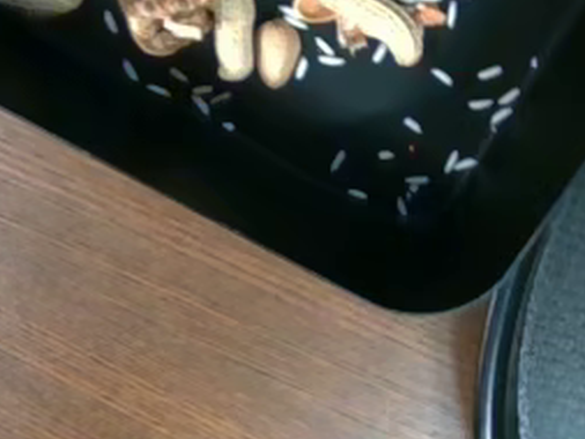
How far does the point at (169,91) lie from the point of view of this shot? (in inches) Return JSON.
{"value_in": 8.4}
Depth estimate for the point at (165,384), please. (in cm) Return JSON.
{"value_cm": 25.3}
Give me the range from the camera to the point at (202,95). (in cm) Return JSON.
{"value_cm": 21.4}
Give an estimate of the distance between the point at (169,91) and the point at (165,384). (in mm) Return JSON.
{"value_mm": 99}
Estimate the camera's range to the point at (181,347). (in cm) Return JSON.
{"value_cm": 24.8}
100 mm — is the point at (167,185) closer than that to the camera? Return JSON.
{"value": false}
